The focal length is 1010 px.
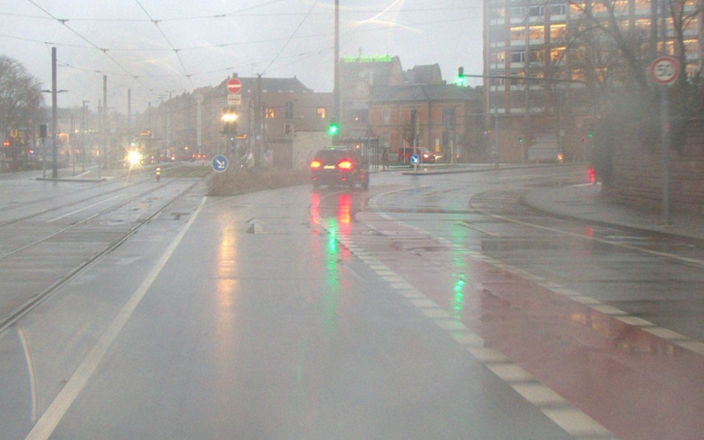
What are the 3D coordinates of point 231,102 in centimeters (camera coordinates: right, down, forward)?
(-497, -460, 4092)

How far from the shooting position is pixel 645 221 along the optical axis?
23323 mm

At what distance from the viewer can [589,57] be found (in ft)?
75.7

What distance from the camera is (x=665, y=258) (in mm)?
22481

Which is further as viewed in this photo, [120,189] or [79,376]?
[120,189]

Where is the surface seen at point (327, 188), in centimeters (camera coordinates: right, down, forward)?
(-92, -112, 3703)

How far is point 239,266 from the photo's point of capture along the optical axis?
36.9 m

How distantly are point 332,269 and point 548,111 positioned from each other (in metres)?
15.0

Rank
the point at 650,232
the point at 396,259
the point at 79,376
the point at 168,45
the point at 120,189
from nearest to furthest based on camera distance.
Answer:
the point at 79,376 < the point at 396,259 < the point at 650,232 < the point at 120,189 < the point at 168,45

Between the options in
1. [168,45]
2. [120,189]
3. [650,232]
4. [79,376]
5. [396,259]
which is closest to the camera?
[79,376]

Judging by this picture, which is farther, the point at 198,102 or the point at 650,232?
the point at 198,102

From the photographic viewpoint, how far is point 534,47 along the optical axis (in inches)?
916

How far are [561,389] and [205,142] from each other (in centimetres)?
3067

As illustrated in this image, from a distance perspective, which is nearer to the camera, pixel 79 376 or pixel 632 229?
pixel 79 376

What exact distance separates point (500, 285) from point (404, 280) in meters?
1.21

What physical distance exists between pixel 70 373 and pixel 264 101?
30309 millimetres

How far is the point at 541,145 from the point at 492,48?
2.42 m

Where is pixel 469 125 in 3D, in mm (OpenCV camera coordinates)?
(7376, -5685, 63751)

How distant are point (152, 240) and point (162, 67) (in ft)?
19.9

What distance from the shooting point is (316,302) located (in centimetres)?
3704

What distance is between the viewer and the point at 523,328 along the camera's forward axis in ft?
30.0

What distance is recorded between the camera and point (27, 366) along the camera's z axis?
719 centimetres

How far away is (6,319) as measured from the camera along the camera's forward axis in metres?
9.23
